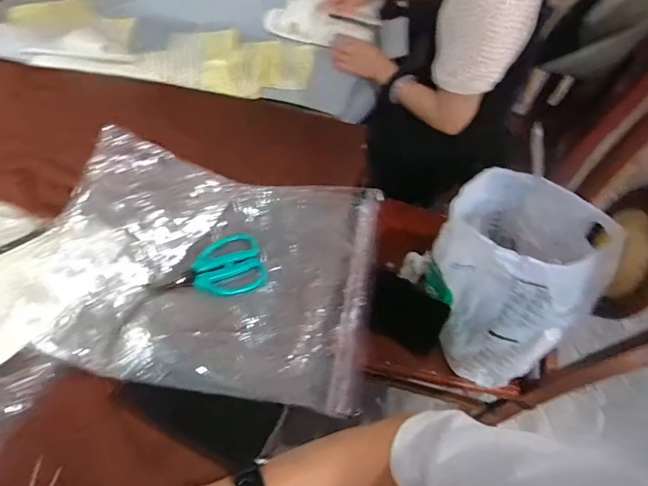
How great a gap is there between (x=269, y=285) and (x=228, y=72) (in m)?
0.643

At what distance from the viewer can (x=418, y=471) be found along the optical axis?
325 millimetres

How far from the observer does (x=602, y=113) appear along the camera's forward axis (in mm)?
977

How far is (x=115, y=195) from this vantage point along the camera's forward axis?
0.539 metres

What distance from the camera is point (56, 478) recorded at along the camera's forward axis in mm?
416

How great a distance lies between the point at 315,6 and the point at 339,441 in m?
1.026

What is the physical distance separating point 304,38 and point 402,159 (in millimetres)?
393

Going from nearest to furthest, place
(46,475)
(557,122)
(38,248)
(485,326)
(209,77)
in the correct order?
1. (46,475)
2. (38,248)
3. (485,326)
4. (209,77)
5. (557,122)

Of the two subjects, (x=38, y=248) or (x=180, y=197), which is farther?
(x=180, y=197)

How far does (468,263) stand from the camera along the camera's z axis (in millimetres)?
764

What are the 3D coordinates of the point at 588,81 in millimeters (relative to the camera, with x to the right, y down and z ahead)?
(642, -390, 1046)

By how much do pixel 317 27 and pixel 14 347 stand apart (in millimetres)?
959

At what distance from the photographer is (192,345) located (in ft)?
1.542

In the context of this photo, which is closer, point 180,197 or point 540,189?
point 180,197

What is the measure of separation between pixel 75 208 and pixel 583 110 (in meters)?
1.116

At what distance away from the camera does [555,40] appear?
1.134m

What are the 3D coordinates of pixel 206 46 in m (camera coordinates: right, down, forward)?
(-0.270, -0.449, 0.990)

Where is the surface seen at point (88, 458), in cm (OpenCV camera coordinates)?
(-25.0, 22.9, 44.9)

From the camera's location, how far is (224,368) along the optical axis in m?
0.451

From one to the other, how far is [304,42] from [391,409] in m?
0.997

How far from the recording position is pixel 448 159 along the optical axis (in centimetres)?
108.7

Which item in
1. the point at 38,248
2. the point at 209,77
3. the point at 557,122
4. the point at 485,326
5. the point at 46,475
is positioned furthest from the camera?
the point at 557,122

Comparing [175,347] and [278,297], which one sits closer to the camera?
[175,347]
